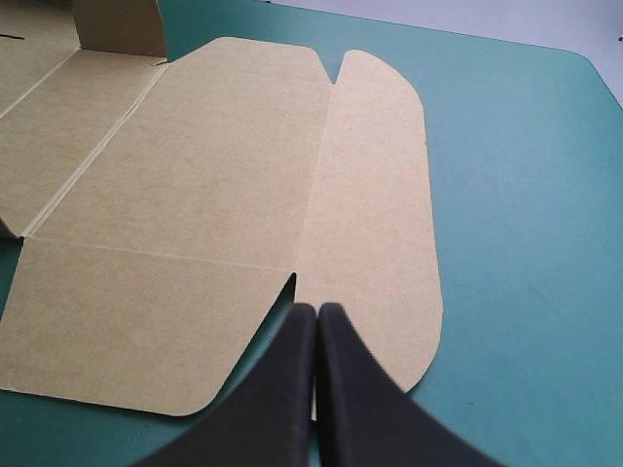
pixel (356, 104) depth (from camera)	51.6 centimeters.
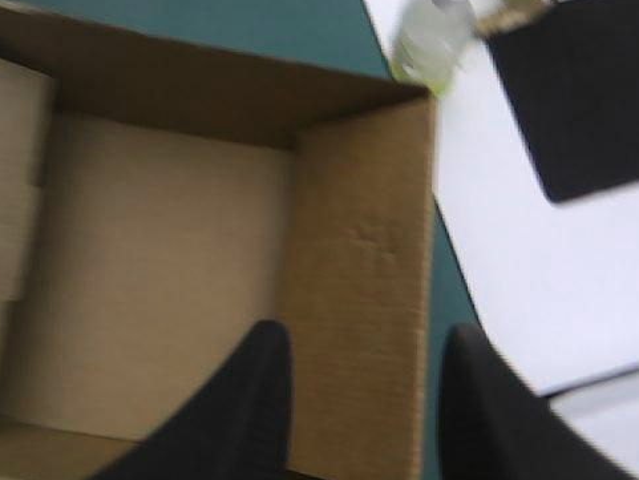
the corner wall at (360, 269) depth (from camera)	33.6 centimeters.
